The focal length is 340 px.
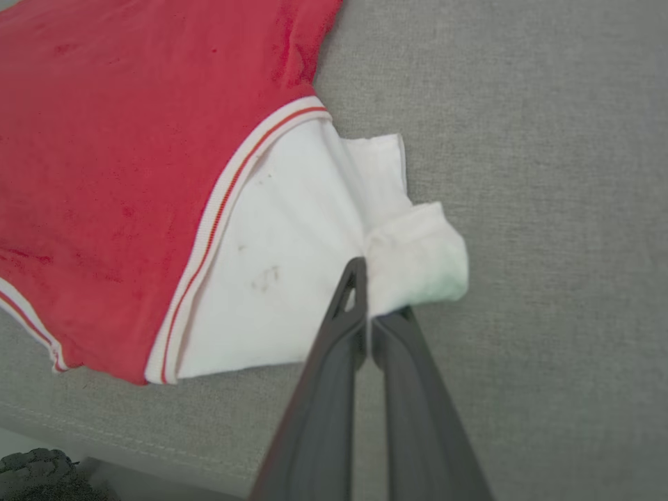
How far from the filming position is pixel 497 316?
0.153m

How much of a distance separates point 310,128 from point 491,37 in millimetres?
138

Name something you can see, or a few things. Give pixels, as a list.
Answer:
- dark corrugated hose [11,473]

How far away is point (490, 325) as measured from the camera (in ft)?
0.500

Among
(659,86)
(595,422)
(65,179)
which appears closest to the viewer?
(595,422)

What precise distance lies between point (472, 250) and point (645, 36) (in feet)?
0.613

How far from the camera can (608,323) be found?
14.3cm

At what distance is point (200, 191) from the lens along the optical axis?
0.646 ft

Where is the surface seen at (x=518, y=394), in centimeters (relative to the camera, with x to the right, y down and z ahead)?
(8.1, 6.4, 14.3)

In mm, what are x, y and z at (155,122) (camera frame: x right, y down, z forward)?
(-113, -82, 222)

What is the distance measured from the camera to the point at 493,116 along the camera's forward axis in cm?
18.3

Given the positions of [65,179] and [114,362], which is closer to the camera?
[114,362]

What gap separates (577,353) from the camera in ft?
0.467

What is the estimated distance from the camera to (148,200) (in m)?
0.207

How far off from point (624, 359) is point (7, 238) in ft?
1.132

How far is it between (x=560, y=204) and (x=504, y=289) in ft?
0.177

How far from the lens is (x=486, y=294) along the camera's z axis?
0.513 ft

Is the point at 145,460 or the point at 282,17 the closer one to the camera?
the point at 145,460
